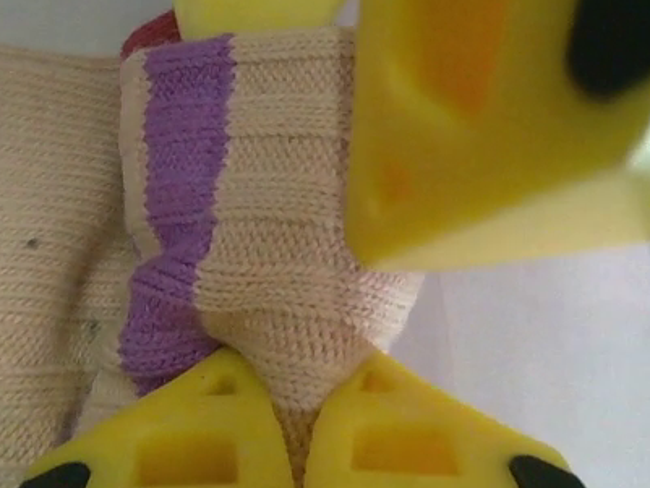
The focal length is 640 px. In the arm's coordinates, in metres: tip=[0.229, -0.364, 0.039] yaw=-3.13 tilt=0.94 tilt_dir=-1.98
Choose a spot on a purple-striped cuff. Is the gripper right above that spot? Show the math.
Purple-striped cuff: at (255, 237)
Spot straight below the gripper: (230, 395)
Gap right in the image ~ -0.014 m (as if seen from straight overhead; perspective puts the point's pixel right of the landing spot)
Gap up in the image ~ 0.018 m
Image right, in the arm's axes = (cos(yaw), sin(yaw)) = (cos(-3.13), sin(-3.13)) = (-1.000, -0.012)
Image up, in the arm's axes = (-sin(yaw), cos(yaw)) = (0.012, -1.000)
Move = gap right * image right + gap up * image up = -0.014 * (-1.000, -0.012) + 0.018 * (0.012, -1.000) = (0.014, -0.018) m
Target = tip + move = (0.229, -0.364) + (0.014, -0.018) = (0.243, -0.382) m
Length of the move = sqrt(0.014**2 + (-0.018)**2) = 0.023 m
Lined up (within 0.02 m)? 0.023 >= 0.02, so no
